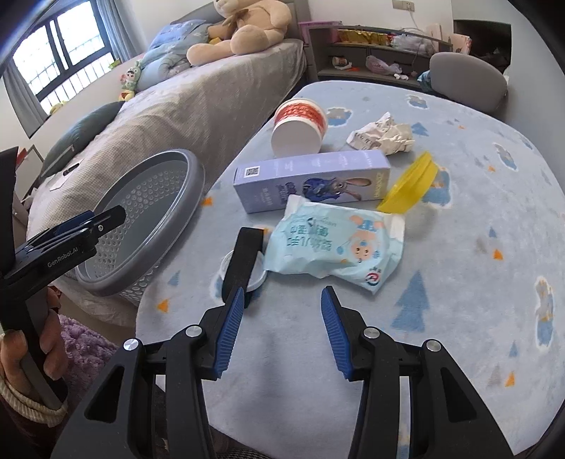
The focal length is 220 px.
Guess how far point [219, 150] is from the lens. -> about 0.786 metres
Point [119, 126] is how far from the camera? -> about 0.448 metres
Which sits further from the lens, point [395, 262] or point [161, 195]? -> point [161, 195]
camera to point [259, 267] distance pls -> about 0.186 metres
the depth at point [201, 166]? -> about 0.274 metres
At what distance from the camera does point [259, 282] appear? -> about 0.177 metres
